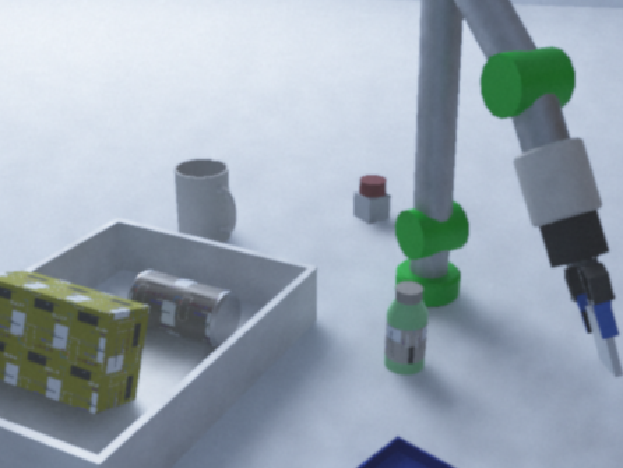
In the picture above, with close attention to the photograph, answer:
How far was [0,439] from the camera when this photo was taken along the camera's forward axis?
761mm

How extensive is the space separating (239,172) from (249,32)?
3.604 feet

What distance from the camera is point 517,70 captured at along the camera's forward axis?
83.0 cm

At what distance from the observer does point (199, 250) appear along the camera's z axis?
1.097 metres

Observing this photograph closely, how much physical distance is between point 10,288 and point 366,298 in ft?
1.455

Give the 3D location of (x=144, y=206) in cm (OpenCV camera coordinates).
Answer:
(-26.6, -4.4, 137.5)

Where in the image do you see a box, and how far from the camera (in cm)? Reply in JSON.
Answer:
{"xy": [59, 338], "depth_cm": 86.3}

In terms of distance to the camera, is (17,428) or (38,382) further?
(38,382)

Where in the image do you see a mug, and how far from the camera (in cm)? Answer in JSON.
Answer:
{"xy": [204, 200], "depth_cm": 121.5}

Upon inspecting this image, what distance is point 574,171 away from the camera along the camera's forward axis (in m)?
0.829

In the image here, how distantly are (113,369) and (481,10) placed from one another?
0.523 metres

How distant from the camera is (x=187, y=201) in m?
1.220

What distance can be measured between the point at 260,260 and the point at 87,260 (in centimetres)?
22.8

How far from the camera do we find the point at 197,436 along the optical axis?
850mm

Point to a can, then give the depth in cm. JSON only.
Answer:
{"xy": [187, 308], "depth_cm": 97.7}

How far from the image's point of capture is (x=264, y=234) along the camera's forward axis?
128.6 centimetres

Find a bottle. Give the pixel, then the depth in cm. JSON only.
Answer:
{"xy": [405, 330], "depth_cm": 93.1}

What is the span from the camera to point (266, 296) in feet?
3.527

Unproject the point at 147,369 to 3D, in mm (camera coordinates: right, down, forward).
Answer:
(-184, 152, 958)
